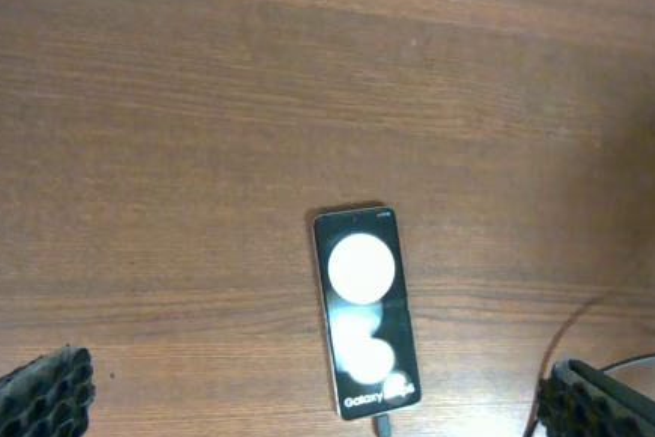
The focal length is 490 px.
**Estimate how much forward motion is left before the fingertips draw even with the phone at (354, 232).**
28.2 centimetres

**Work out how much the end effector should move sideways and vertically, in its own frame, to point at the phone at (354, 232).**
right 2.2 centimetres, down 12.3 centimetres

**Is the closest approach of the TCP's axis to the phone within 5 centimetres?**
no

